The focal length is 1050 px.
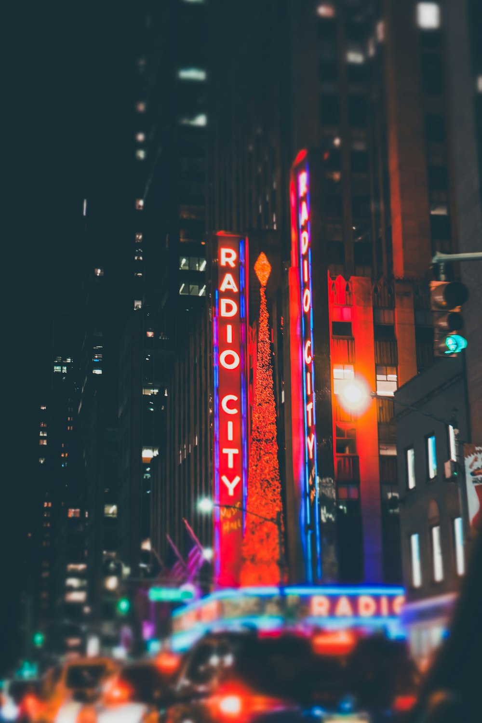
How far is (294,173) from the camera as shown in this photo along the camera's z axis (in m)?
58.6

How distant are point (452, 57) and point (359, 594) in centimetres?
1757

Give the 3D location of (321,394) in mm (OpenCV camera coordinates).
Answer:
(4272, 1758, 56156)

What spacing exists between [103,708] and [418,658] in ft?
29.8

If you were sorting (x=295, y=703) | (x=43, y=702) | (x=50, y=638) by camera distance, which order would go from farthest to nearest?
(x=50, y=638) > (x=43, y=702) > (x=295, y=703)

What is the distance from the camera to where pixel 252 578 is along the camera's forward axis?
5128 centimetres

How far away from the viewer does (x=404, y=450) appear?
134 ft

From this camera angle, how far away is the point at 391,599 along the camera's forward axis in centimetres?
1666

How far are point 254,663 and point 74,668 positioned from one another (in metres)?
11.9

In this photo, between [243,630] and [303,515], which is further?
[303,515]

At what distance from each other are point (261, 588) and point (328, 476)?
1591 cm

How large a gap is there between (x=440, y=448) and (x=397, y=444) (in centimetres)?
467

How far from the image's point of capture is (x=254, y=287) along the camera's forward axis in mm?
69188

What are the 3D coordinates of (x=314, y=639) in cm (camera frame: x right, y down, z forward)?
(78, 294, 1115)

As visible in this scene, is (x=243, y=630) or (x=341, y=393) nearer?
(x=243, y=630)

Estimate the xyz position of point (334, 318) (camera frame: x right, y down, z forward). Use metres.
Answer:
(5.80, -2.68, 65.56)

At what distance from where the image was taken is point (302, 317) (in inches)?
2267

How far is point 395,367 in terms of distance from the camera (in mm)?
66250

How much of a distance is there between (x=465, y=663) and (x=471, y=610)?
1.17 ft

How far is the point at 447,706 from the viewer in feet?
18.6

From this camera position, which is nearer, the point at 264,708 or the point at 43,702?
the point at 264,708

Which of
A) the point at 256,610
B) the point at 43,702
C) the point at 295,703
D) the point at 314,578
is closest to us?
the point at 295,703

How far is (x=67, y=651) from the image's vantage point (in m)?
62.4
